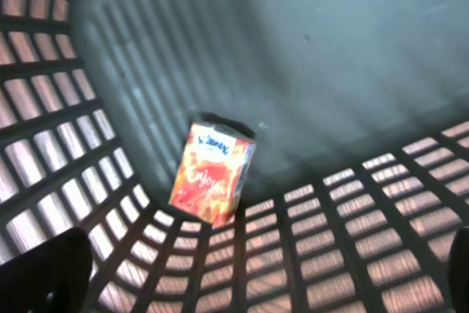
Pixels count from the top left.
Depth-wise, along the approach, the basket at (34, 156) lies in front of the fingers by 10.9 centimetres.
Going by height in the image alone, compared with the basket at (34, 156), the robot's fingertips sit lower.
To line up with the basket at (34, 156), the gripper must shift left.
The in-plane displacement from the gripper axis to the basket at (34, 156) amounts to 13.7 centimetres left and 3.8 centimetres down.
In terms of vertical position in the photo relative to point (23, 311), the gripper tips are further up.
